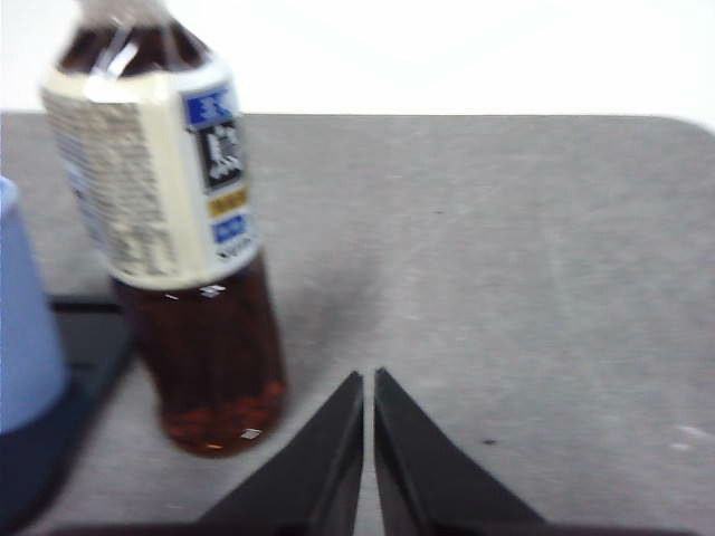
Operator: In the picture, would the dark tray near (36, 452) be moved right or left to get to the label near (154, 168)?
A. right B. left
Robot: A.
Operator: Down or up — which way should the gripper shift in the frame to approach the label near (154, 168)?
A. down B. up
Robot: B.
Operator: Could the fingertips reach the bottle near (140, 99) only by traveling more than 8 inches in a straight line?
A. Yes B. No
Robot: B.
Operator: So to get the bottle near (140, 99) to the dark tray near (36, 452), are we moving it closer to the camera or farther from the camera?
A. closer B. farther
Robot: B.
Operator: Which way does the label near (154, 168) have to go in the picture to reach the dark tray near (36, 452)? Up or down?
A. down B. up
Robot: A.
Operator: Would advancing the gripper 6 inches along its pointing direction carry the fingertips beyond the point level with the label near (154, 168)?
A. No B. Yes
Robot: B.
